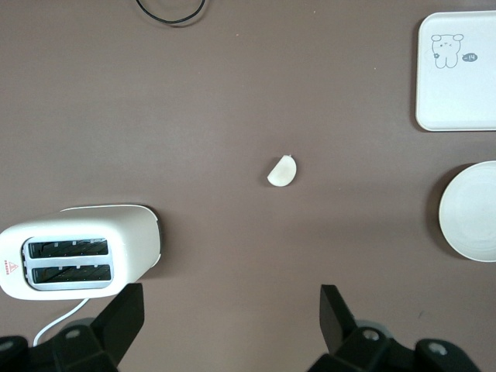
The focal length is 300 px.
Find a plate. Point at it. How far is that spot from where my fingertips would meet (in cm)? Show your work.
Where the fingertips would meet: at (231, 302), depth ≈ 16.4 cm
Plate: at (467, 207), depth ≈ 60.0 cm
Forward = object depth - fingertip depth = 60.0 - 16.4 = 43.6 cm
Right of the fingertips ≈ 44.8 cm
Down from the fingertips ≈ -2.6 cm
Straight-line distance = sqrt(forward^2 + right^2 + down^2) = sqrt(43.6^2 + 44.8^2 + (-2.6)^2) = 62.6 cm
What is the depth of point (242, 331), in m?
0.635
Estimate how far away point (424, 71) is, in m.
0.579
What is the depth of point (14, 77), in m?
0.605
